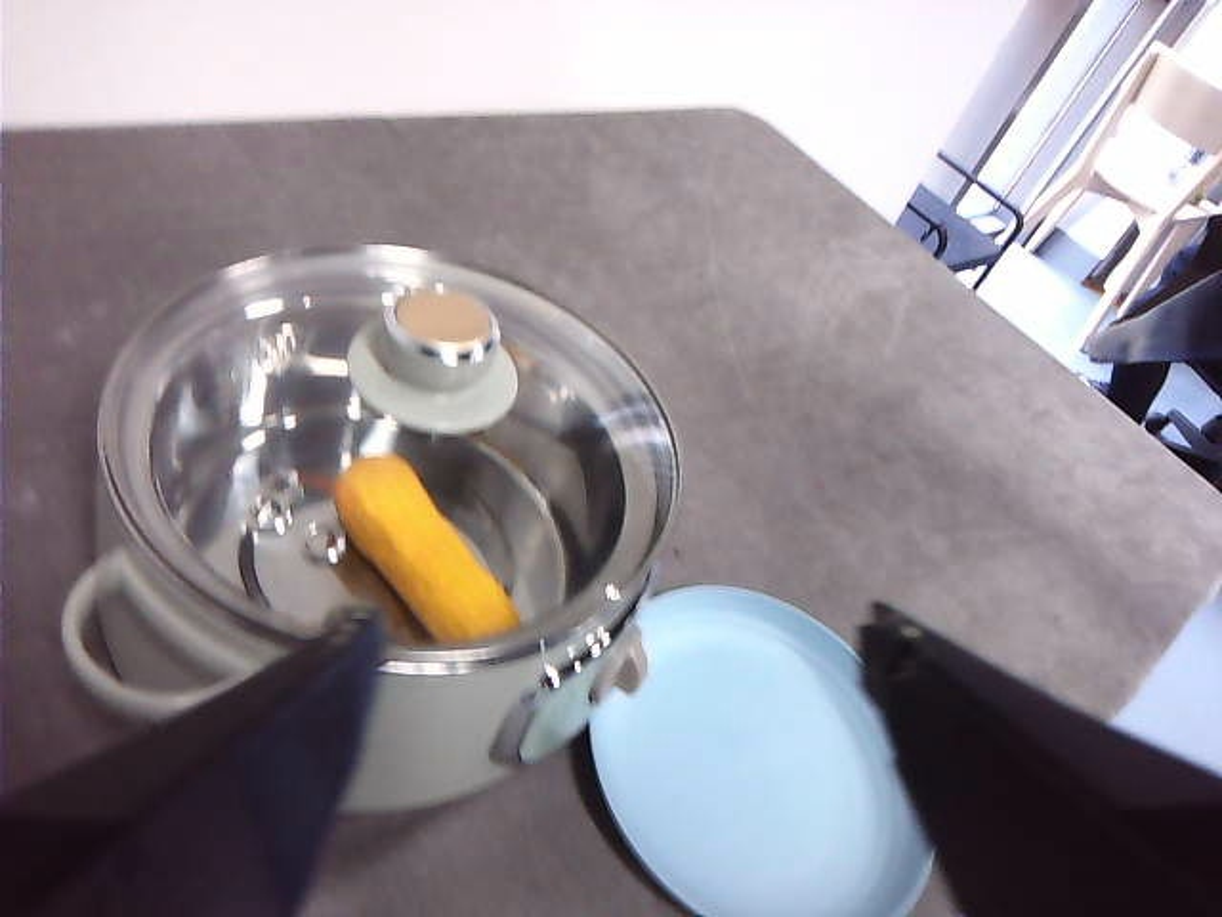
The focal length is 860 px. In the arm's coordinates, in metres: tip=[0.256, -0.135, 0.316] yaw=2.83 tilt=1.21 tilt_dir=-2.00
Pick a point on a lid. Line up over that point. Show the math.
Lid: pixel (537, 438)
Where the gripper would land: below the image
Gap right in the image ≈ 0.014 m
Gap up in the image ≈ 0.280 m
Image right, in the arm's axes = (cos(yaw), sin(yaw)) = (cos(2.83), sin(2.83)) = (-0.952, 0.307)
Image up, in the arm's axes = (-sin(yaw), cos(yaw)) = (-0.307, -0.952)
Move = gap right × image right + gap up × image up = 0.014 × (-0.952, 0.307) + 0.280 × (-0.307, -0.952) = (-0.099, -0.262) m
Target = tip + move = (0.256, -0.135) + (-0.099, -0.262) = (0.157, -0.397) m
Length of the move = √((-0.099)² + (-0.262)²) = 0.280 m
Lined up before the move (within 0.02 m)? 0.280 ≥ 0.02, so no
